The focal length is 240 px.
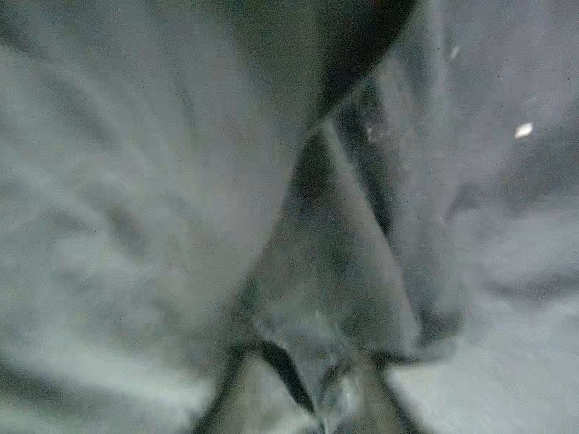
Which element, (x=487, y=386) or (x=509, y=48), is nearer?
(x=509, y=48)

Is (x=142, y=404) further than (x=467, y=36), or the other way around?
(x=142, y=404)

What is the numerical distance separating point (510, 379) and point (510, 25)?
13.9 centimetres

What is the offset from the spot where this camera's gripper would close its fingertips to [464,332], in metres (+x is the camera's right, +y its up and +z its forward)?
(0.072, 0.004, 0.008)

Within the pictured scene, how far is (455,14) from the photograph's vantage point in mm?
81

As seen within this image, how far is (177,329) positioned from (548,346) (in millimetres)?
168

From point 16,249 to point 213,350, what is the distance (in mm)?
86

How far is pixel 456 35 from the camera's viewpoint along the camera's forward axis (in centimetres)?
8.2

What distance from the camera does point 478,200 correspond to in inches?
3.70

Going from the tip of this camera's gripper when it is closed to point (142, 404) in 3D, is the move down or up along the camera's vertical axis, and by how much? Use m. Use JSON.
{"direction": "down", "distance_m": 0.031}

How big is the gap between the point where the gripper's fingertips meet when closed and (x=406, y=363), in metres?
0.05

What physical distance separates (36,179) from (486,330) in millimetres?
193

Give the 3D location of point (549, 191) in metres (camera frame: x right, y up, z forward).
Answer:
(0.104, 0.010, 0.091)

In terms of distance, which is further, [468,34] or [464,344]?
[464,344]

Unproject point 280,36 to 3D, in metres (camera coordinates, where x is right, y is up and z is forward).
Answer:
(-0.003, 0.060, 0.088)

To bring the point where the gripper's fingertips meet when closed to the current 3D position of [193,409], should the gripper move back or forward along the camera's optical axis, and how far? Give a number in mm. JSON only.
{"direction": "back", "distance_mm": 26}

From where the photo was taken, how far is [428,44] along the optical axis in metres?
0.08

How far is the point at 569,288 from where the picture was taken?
0.10 m

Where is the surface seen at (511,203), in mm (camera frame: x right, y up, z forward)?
(90, 5, 93)

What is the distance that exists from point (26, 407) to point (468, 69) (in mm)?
222

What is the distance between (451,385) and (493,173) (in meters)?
0.09

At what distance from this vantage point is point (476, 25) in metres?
0.08

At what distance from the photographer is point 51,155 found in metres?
0.10

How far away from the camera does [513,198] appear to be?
0.09m

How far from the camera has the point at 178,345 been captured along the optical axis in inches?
4.43
